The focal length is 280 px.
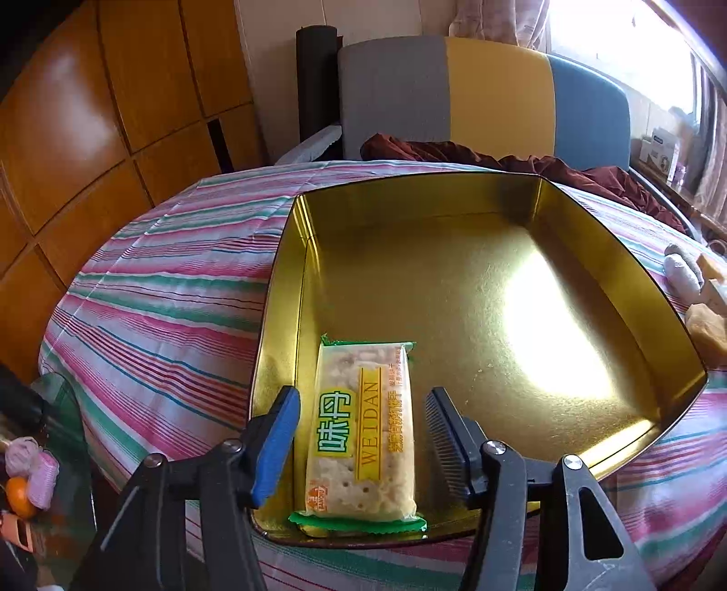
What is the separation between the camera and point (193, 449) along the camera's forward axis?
0.145 metres

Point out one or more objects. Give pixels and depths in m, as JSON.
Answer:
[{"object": "gold tin", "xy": [455, 291], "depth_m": 0.208}, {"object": "chair", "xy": [477, 96], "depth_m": 0.633}, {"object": "WEIDAN cracker packet", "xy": [364, 437], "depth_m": 0.122}]

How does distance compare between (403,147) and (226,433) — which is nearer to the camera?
(226,433)

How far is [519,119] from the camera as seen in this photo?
25.06 inches

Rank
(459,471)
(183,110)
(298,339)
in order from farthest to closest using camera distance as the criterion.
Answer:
(183,110)
(298,339)
(459,471)

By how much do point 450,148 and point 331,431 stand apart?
0.568 m

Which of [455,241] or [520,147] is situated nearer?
[455,241]

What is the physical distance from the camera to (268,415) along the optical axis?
9.3 cm

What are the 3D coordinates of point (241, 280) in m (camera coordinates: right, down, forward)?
(-0.118, -0.037, 0.257)

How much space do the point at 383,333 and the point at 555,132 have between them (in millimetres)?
998

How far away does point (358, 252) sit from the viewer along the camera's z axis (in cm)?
25.4

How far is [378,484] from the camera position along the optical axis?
10.7 centimetres

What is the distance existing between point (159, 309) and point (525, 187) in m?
0.419

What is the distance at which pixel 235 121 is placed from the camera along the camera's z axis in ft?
2.915

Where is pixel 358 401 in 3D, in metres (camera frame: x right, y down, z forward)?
(-0.001, 0.041, 0.134)

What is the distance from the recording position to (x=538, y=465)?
66 millimetres

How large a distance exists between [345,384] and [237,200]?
406 millimetres

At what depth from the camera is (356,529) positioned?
0.098 meters
